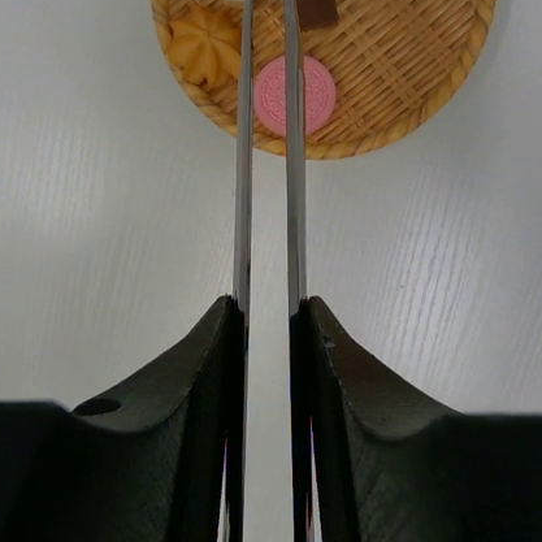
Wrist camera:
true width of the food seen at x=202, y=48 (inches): 1.4
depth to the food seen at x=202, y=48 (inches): 10.2
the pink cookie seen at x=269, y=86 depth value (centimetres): 26.8
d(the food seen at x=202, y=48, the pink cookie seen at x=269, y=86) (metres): 0.039
